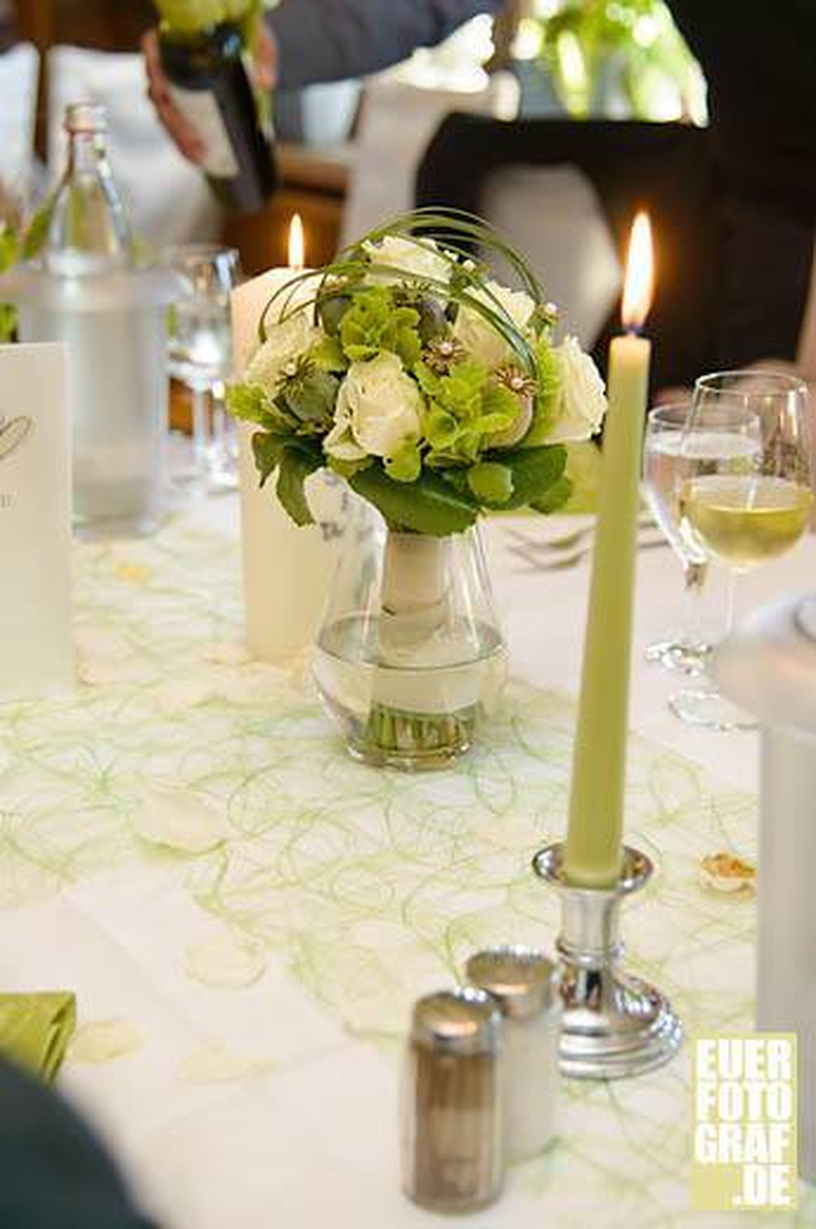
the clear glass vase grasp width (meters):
0.1
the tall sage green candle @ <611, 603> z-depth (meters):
1.1
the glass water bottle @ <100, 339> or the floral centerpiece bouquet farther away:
glass water bottle
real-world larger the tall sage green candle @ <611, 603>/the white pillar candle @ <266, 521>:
tall sage green candle
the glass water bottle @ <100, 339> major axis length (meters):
0.3
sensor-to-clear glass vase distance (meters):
1.5
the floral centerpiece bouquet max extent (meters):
0.3
